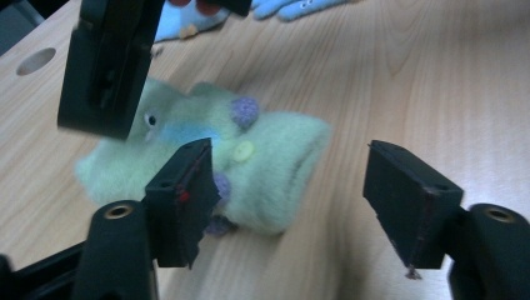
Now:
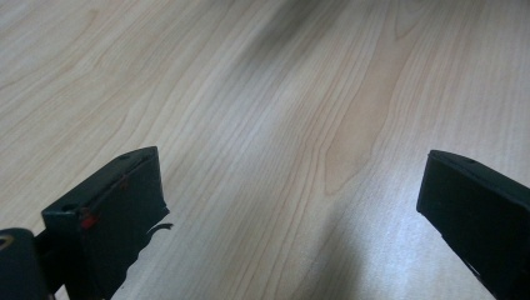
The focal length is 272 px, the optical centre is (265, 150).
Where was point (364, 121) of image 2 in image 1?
hidden
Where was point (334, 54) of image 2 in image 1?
[329, 107]
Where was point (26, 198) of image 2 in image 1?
out of view
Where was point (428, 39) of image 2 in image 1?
[427, 66]
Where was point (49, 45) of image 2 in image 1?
[54, 163]
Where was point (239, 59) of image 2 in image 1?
hidden
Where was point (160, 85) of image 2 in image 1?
hidden
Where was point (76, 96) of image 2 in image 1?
[79, 212]
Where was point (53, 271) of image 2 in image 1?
on the gripper
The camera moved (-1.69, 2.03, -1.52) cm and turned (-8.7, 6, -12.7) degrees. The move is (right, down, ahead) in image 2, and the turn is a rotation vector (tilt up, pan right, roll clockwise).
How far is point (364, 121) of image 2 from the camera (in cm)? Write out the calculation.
Match in image 1: hidden, so can't triangulate
Depth ≈ 16.0 cm
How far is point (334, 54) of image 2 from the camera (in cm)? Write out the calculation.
Match in image 1: (329, 107)
Lens distortion: small
Without the rotation = (329, 107) rotated by (8.7, -6, 12.7) degrees = (314, 77)
Parallax in y = 77 - 54 = 23 px
Pixels from centre = 77 - 150 = -73 px
Depth = (focal length * move down - pixels from centre * move ahead) / parallax = (272 * 2.03 - (-73) * (-1.52)) / 23 = (552.16 - 110.96) / 23 = 441.2 / 23 = 19.2 cm
